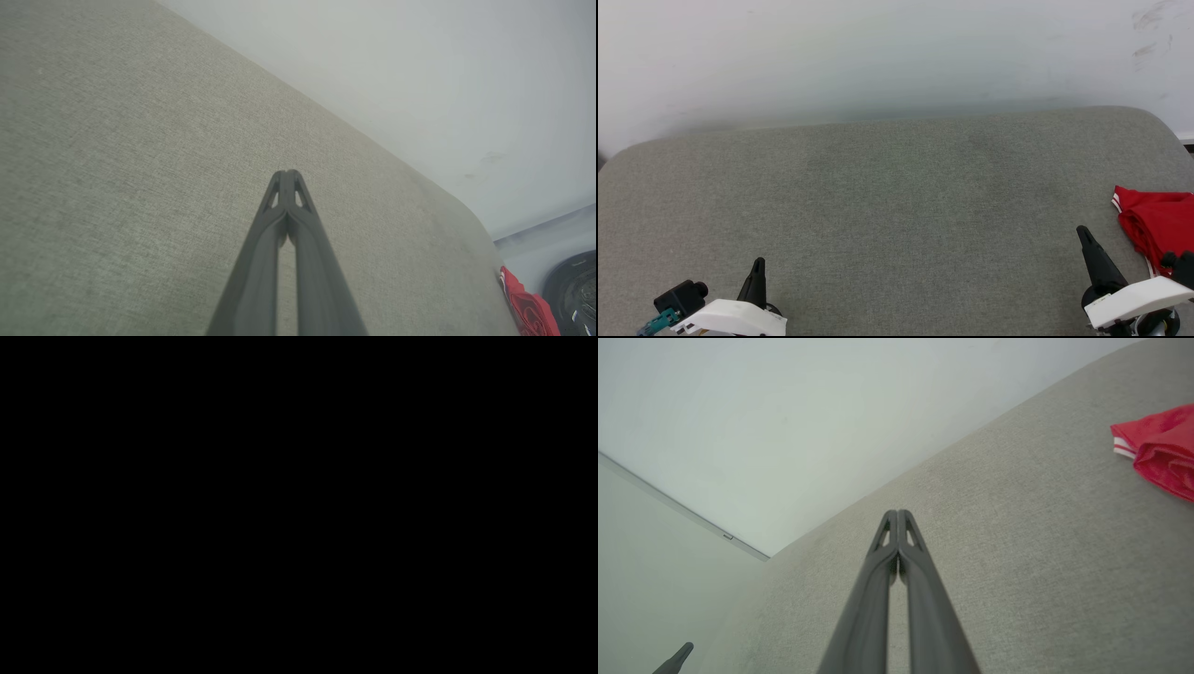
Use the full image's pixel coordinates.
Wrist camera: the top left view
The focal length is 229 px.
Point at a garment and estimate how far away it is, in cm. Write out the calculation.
Position in the image: (526, 308)
Opposite edges: (510, 308), (541, 296)
Size in pixels = √((541 - 510)² + (308 - 296)²) = 33 px
Real size ≈ 5.4 cm
Depth = focal length · real size / size in pixels = 229 · 5.4 / 33 = 37.5 cm
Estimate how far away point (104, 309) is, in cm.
12.5
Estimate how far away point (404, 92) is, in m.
0.62
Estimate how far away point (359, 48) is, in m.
0.56
